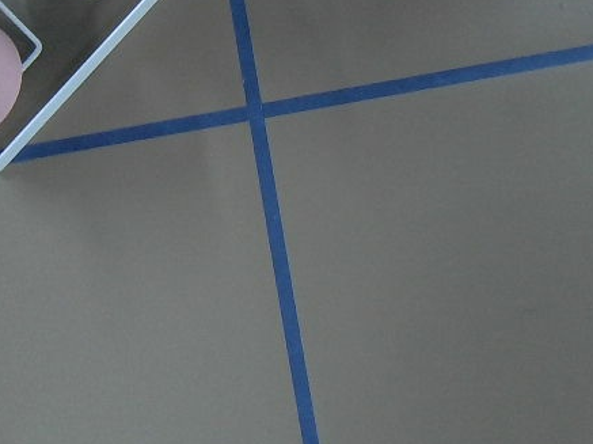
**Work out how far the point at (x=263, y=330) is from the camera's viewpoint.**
0.403 m.

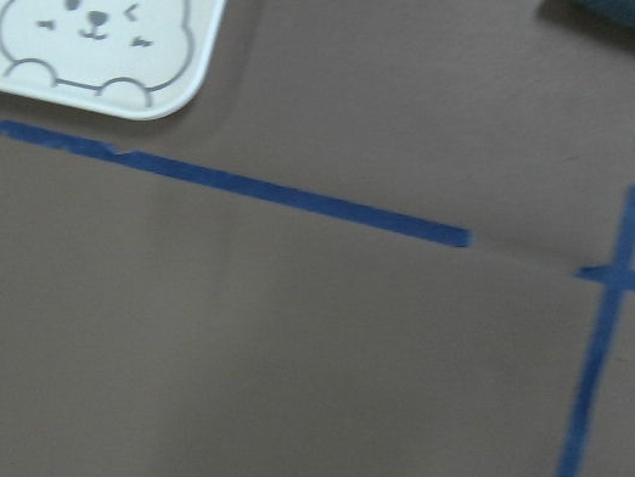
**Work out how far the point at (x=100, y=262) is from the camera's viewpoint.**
0.300 m.

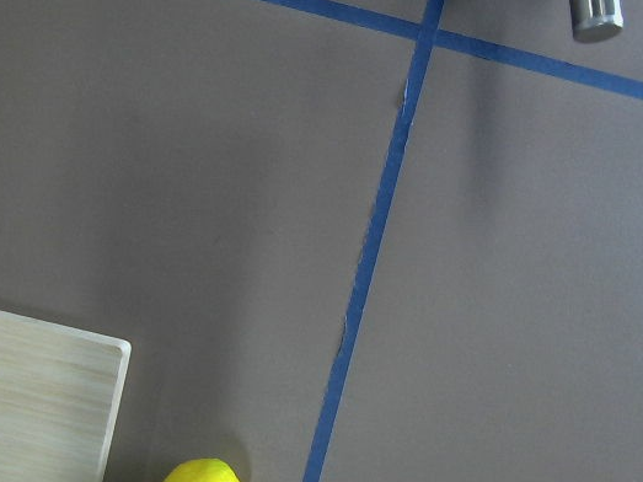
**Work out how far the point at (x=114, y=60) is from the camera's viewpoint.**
0.343 m.

